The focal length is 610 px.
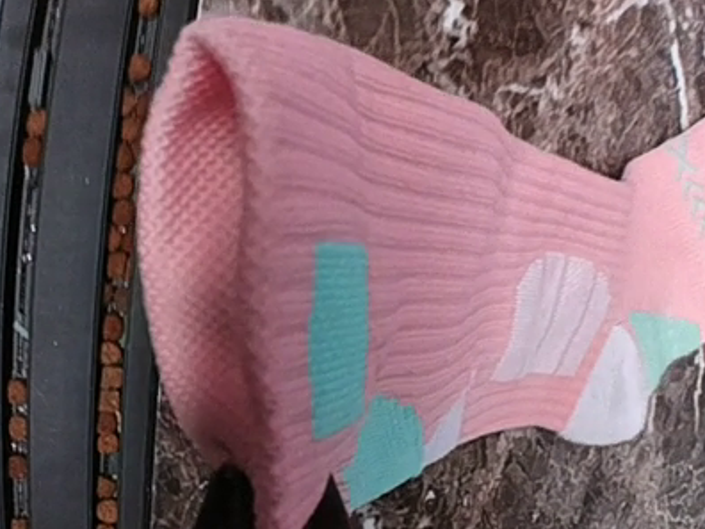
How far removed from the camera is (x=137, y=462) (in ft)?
0.577

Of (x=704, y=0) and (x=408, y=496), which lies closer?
(x=408, y=496)

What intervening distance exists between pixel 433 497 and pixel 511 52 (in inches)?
6.35

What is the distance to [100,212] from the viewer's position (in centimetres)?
16.6

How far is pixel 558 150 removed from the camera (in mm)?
214

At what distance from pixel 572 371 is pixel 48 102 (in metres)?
0.199

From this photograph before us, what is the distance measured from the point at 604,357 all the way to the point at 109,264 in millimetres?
180

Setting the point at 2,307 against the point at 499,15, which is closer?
the point at 2,307

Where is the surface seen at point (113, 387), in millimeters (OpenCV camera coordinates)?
(-74, 38, 176)

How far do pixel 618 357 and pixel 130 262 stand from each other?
0.595ft

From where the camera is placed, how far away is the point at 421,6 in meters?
0.192

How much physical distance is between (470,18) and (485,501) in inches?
6.90

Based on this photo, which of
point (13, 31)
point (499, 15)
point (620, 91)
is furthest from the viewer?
point (620, 91)

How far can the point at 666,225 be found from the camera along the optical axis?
224 millimetres

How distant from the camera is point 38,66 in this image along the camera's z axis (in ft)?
0.510

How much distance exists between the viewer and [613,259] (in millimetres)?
213

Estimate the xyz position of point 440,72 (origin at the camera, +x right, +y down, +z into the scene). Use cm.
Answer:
(3.0, -6.4, 19.6)

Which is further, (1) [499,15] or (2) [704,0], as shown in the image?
(2) [704,0]

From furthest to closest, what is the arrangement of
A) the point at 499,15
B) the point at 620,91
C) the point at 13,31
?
the point at 620,91, the point at 499,15, the point at 13,31

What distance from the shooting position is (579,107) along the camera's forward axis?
216mm

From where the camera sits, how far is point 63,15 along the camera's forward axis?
0.156 meters

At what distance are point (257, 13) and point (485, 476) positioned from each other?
180mm

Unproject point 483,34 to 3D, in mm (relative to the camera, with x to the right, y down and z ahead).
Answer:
(47, -79, 200)
